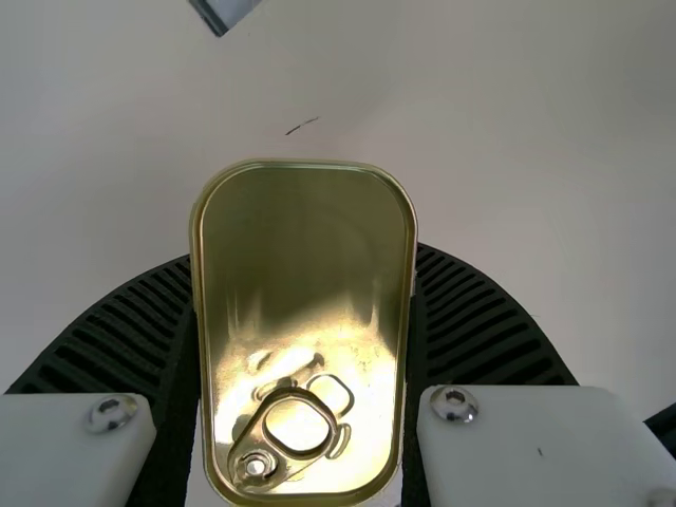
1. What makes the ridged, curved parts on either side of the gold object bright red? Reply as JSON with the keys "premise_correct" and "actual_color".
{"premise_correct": false, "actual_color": "black"}
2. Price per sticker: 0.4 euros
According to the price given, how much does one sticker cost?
One sticker costs 0.4 euros.
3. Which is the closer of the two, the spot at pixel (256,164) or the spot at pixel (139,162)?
the spot at pixel (256,164)
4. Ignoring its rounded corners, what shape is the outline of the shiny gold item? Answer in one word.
Rectangle
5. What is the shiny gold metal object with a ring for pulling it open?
A tin can
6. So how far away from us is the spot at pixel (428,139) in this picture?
242 mm
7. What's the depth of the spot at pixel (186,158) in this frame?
252 mm
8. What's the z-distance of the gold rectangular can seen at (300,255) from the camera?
102 mm
